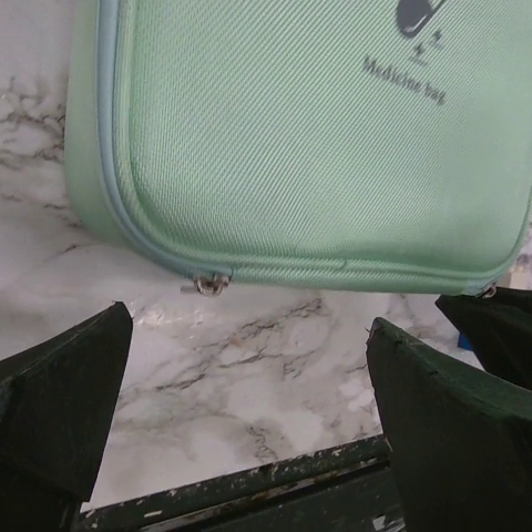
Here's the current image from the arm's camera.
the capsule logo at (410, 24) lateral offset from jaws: 0.071 m right
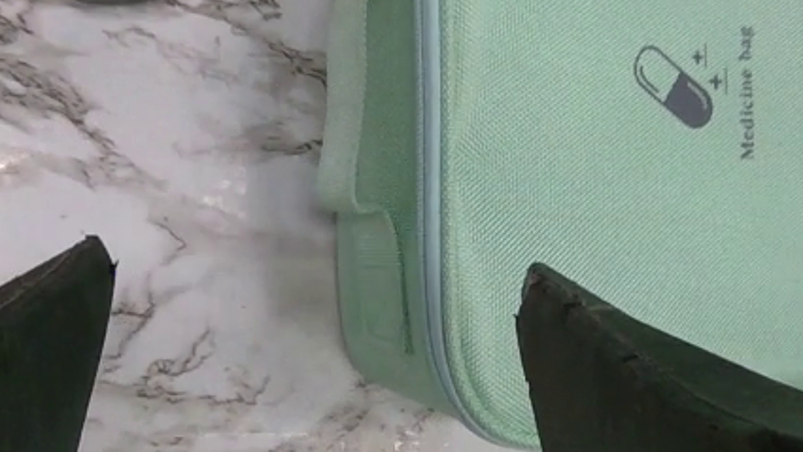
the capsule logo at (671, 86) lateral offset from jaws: 0.131 m right
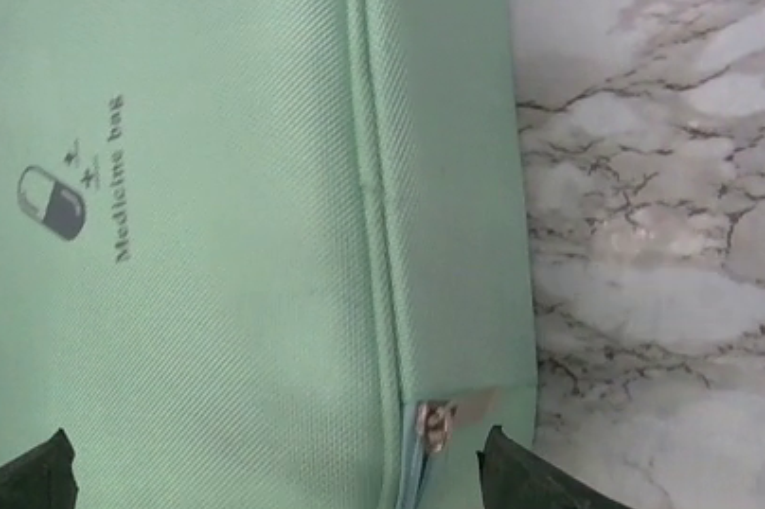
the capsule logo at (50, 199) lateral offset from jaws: 0.080 m left
